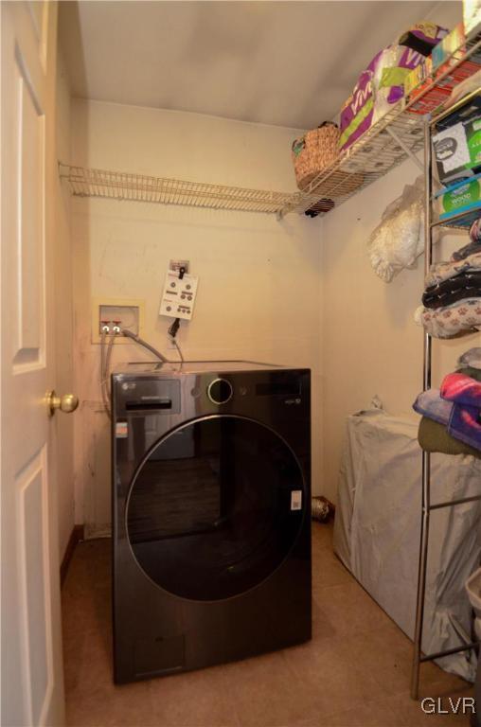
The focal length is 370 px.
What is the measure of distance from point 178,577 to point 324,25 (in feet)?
6.95

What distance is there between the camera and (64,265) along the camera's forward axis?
5.73ft

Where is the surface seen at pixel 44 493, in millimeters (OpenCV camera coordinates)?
(-447, 298, 844)

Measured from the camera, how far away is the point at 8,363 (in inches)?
23.3

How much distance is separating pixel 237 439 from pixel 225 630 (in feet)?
2.06

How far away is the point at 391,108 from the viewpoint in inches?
47.8

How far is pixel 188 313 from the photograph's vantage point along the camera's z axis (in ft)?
6.75

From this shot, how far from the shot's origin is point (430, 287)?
1014mm

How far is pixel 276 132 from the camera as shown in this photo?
218cm

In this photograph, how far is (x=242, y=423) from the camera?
117 cm

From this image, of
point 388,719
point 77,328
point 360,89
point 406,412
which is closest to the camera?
point 388,719

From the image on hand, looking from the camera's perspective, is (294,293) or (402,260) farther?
(294,293)

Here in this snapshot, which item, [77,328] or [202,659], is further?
[77,328]

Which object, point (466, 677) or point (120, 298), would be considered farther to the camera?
point (120, 298)

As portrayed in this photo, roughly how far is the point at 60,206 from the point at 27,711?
170 cm

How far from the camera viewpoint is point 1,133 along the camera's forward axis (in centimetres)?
56

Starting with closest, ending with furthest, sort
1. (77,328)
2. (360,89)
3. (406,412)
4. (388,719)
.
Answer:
1. (388,719)
2. (360,89)
3. (406,412)
4. (77,328)

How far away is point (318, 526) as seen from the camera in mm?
2102

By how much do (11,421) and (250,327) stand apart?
65.9 inches

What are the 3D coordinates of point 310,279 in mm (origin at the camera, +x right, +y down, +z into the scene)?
(429, -517, 2275)

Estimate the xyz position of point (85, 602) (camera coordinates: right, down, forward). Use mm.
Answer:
(-636, 982, 1516)

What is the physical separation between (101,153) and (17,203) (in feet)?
5.13

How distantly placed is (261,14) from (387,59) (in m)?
0.58
